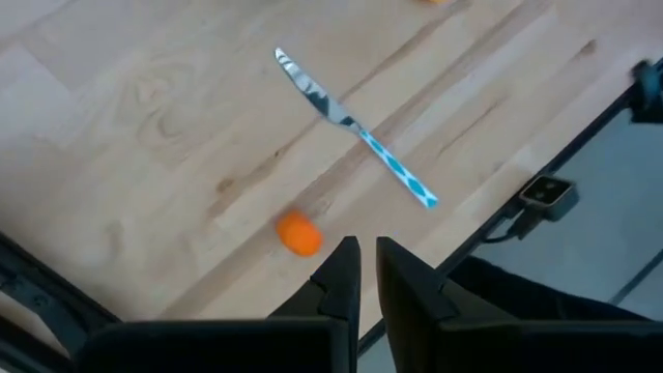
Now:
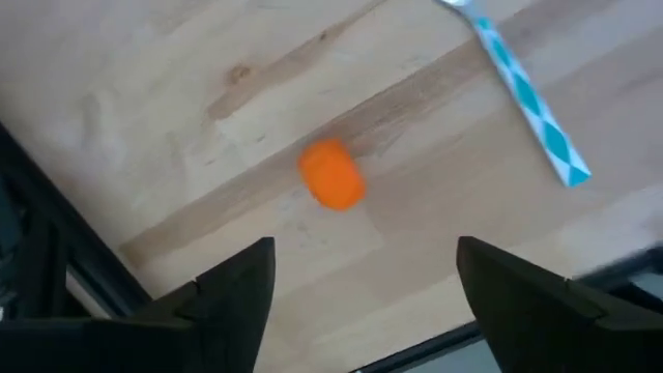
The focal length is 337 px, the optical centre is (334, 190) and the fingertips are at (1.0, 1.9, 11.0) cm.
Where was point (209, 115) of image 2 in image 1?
[209, 214]
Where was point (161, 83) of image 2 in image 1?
[169, 202]
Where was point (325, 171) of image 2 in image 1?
[295, 233]
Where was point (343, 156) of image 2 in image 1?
[303, 221]
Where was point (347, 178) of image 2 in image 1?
[310, 234]
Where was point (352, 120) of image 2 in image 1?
[303, 198]
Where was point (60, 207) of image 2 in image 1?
[97, 313]
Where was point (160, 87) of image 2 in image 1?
[168, 205]
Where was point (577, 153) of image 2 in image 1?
[428, 190]
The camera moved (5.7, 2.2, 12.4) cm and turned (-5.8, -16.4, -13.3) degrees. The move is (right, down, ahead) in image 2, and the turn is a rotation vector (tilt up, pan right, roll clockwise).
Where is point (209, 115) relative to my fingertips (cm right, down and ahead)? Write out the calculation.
Match in image 1: (209, 214)
Lens distortion: small
Corrected for the turn = (209, 214) rotated by (5.8, 16.4, 13.3) degrees = (312, 163)
Disparity in x = 312 - 209 = 103 px
Pixels from centre = 312 - 334 = -22 px
Depth = (focal length · move right - pixels from centre · move ahead) / disparity = (337 · 5.7 - (-22) · 12.4) / 103 = (1920.9 - (-272.8)) / 103 = 2193.7 / 103 = 21.3 cm
Right of the camera = (x - centre x) · depth / focal length = (209 - 334) · 21.3 / 337 = -7.9 cm
Down from the camera = (y - centre y) · depth / focal length = (115 - 190) · 21.3 / 337 = -4.7 cm
From the fingertips = (right, down, depth) - fingertips = (-7.9, -4.7, 21.3) - (1.0, 1.9, 11.0) = (-8.9, -6.6, 10.3) cm
Would the fingertips close on that exact spot? no
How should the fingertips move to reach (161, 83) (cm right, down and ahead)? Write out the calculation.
Match in image 1: (169, 202)
Lens distortion: small
Corrected for the turn = (169, 202) rotated by (5.8, 16.4, 13.3) degrees = (280, 144)
Disparity in x = 280 - 161 = 119 px
Pixels from centre = 280 - 334 = -54 px
Depth = (focal length · move right - pixels from centre · move ahead) / disparity = (337 · 5.7 - (-54) · 12.4) / 119 = (1920.9 - (-669.6)) / 119 = 2590.5 / 119 = 21.8 cm
Right of the camera = (x - centre x) · depth / focal length = (161 - 334) · 21.8 / 337 = -11.2 cm
Down from the camera = (y - centre y) · depth / focal length = (83 - 190) · 21.8 / 337 = -6.9 cm
From the fingertips = (right, down, depth) - fingertips = (-11.2, -6.9, 21.8) - (1.0, 1.9, 11.0) = (-12.2, -8.8, 10.8) cm
Would the fingertips close on that exact spot? no
